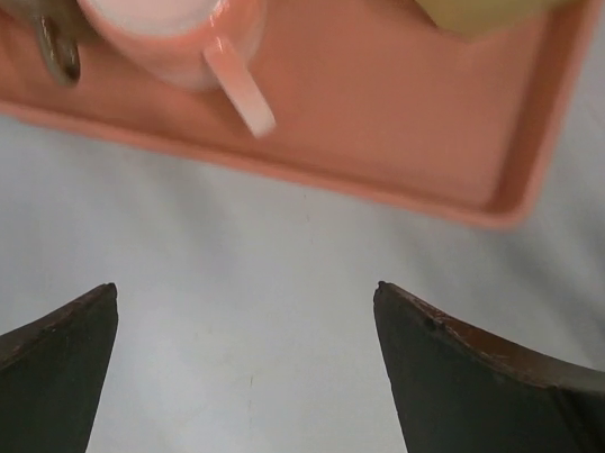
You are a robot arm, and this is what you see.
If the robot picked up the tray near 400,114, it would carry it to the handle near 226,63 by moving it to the left in the frame.
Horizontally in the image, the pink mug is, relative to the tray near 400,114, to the left.
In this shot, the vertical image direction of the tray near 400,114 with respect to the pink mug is down.
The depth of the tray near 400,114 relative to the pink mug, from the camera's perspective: farther.
